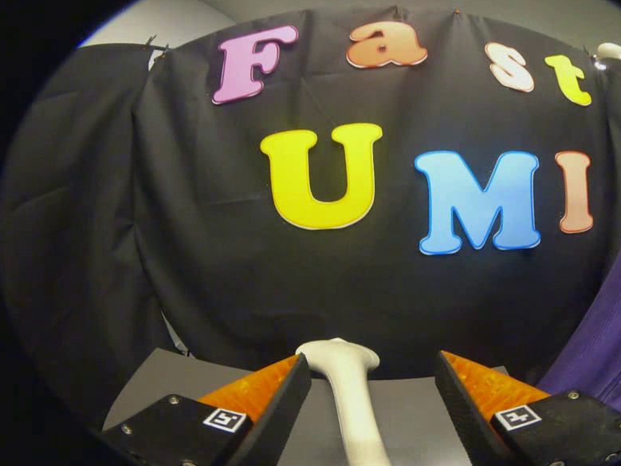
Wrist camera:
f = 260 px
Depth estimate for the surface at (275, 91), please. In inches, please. 24.2
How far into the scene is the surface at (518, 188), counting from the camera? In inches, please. 21.6
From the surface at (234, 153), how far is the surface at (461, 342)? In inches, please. 37.4
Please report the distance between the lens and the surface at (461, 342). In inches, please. 26.4
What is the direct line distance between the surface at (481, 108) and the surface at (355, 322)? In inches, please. 32.3
